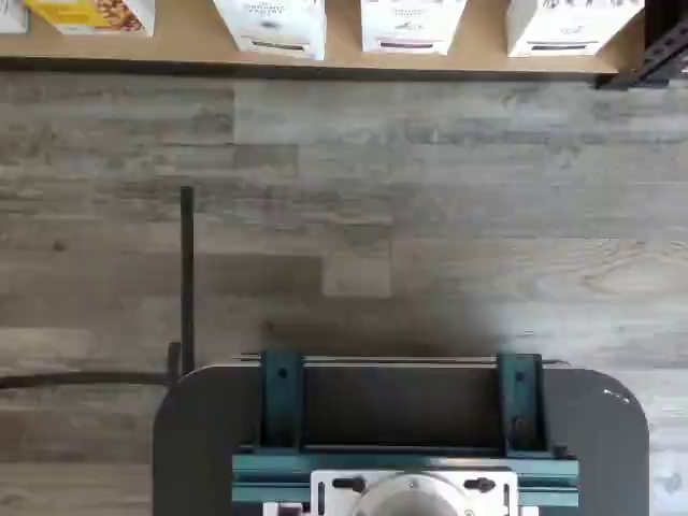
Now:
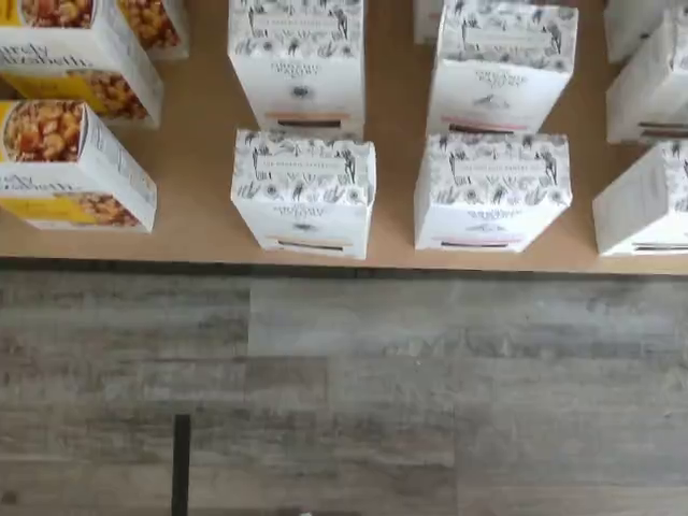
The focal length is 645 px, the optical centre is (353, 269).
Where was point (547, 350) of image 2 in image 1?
[468, 138]
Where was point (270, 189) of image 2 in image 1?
out of view
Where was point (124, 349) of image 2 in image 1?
[137, 136]
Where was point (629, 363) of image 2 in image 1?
[530, 147]
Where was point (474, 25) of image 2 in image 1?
out of view
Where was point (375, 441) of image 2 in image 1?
[333, 206]
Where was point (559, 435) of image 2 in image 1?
[472, 202]
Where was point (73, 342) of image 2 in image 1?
[97, 130]
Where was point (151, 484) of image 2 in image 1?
[165, 236]
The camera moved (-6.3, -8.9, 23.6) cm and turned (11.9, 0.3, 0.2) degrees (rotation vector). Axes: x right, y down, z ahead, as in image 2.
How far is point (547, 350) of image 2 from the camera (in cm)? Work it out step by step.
In image 1: (468, 138)
Lens distortion: small
Without the rotation = (468, 138) rotated by (-11.9, -0.3, -0.2) degrees = (462, 273)
Disparity in x = 462 - 547 = -85 px
Pixels from centre = 462 - 353 = 109 px
Depth = (focal length * move right - pixels from centre * move ahead) / disparity = (645 * (-6.3) - 109 * 23.6) / (-85) = (-4063.5 - 2572.4) / (-85) = -6635.9 / (-85) = 78.1 cm
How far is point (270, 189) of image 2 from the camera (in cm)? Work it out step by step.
In image 1: out of view, so can't triangulate
Depth by eye ~ 55.7 cm
